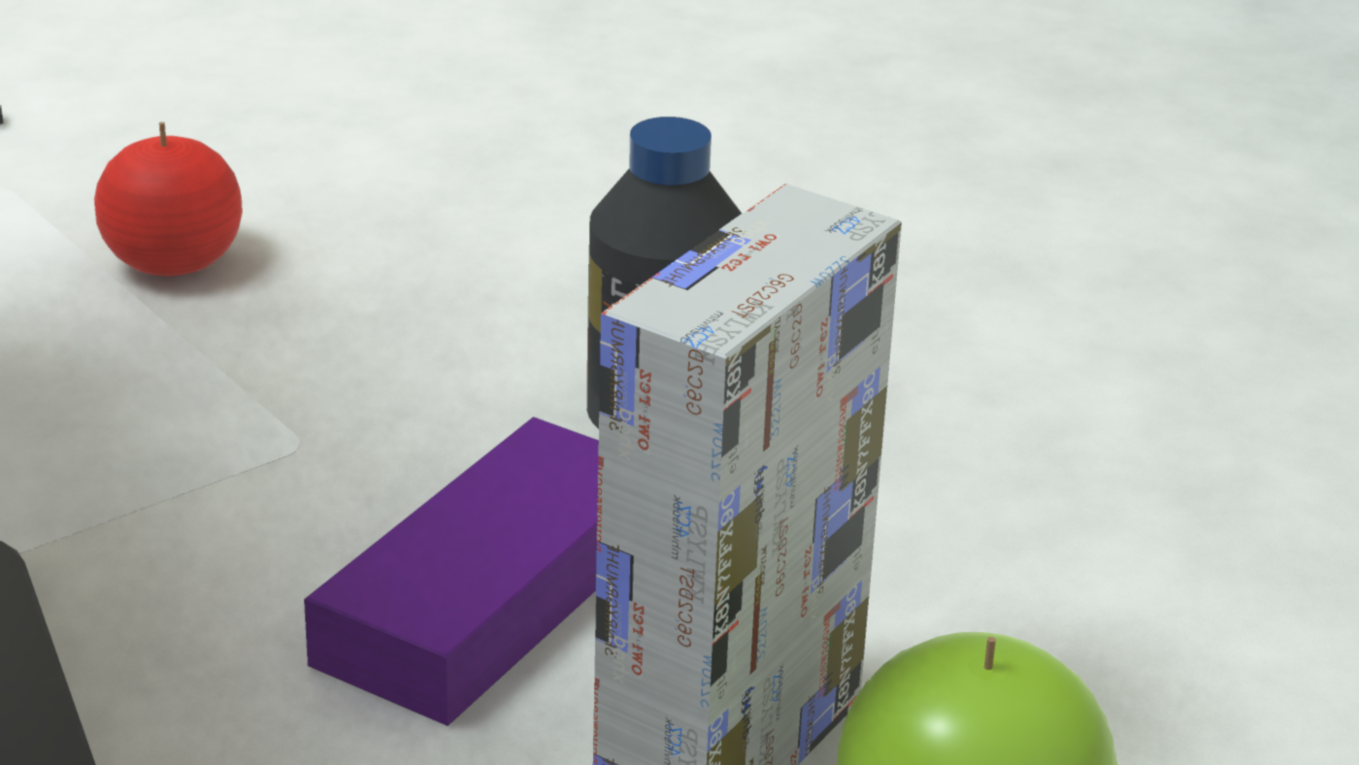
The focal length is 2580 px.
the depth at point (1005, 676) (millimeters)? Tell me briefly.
744 mm or so.
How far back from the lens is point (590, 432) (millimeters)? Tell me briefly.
988 mm or so.
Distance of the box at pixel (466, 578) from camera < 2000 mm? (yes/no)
yes
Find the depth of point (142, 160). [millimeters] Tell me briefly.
Estimated at 1051 mm.
